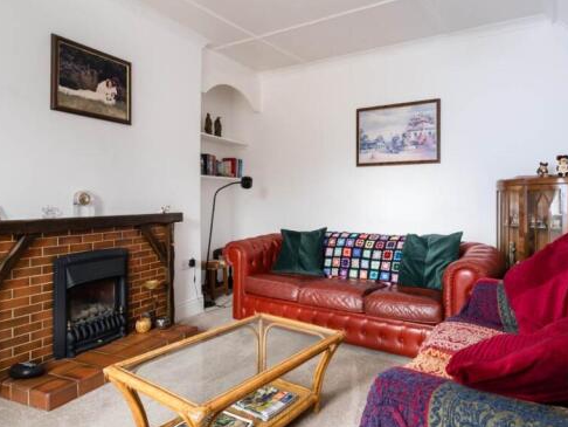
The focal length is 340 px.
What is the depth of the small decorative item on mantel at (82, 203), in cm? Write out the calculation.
Edges: (84, 190), (84, 216)
Physical span ≈ 17.3 cm
Apparent span = 216 - 190 = 26 px
Depth = focal length * physical span / apparent span = 340 * 17.3 / 26 = 226.2 cm
